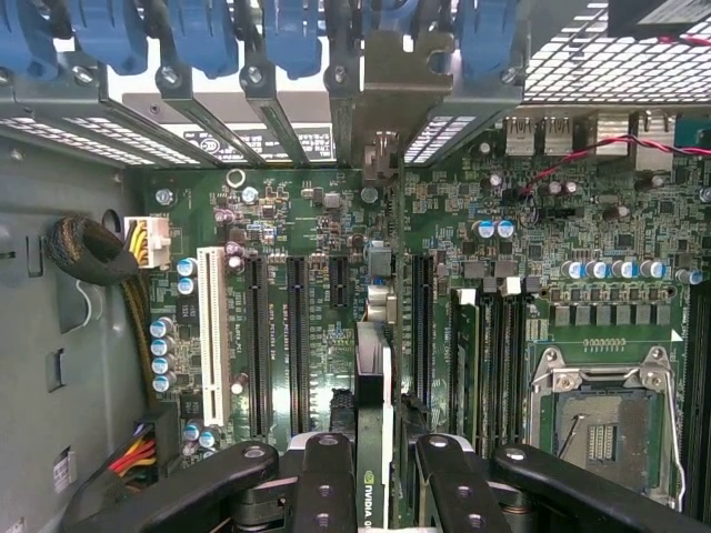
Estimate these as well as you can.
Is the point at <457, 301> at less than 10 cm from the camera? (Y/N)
N
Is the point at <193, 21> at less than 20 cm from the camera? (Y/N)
Y
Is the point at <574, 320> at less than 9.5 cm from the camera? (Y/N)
N
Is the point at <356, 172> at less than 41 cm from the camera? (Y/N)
Y
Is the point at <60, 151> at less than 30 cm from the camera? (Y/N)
Y
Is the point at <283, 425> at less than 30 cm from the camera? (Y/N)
Y
